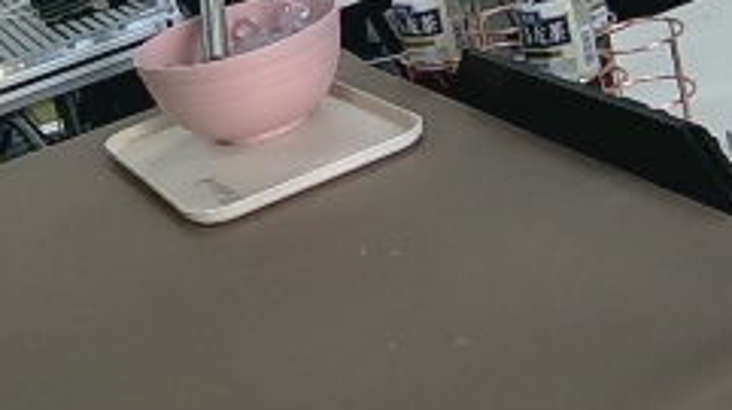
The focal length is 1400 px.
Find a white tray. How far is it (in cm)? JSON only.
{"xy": [208, 180], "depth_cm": 121.5}
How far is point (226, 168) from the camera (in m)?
1.229
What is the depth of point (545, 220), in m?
0.968
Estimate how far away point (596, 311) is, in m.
0.825
